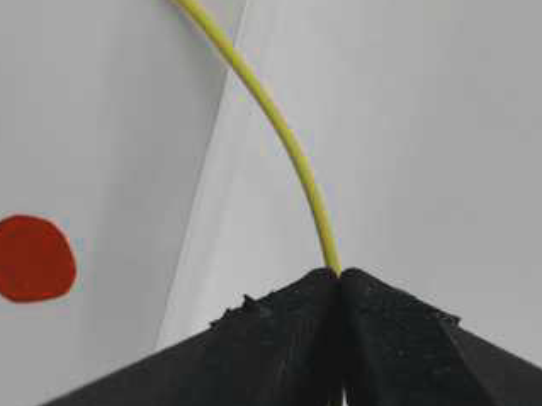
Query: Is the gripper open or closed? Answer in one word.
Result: Closed
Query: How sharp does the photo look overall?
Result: Slightly soft and low resolution
Query: i need the depth for the spot at [479, 62]
A rough figure will do.
Result: About 0.22 metres.
Query: Estimate the camera's range to pixel [519, 123]. A rough figure will do.
Result: Close to 0.22 metres.
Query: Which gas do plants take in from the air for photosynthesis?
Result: Carbon dioxide
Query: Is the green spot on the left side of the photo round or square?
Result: The spot on the left is red, not green, and it is roughly round.
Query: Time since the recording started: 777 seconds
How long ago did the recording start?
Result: The recording started 777 seconds ago.
Query: As seen in the photo, which lies farther from the camera: pixel [529, 157] or pixel [16, 4]?
Result: Probably pixel [529, 157].
Query: Estimate how far from the lens pixel [269, 362] is. A rough figure will do.
Result: Approximately 0.10 metres.
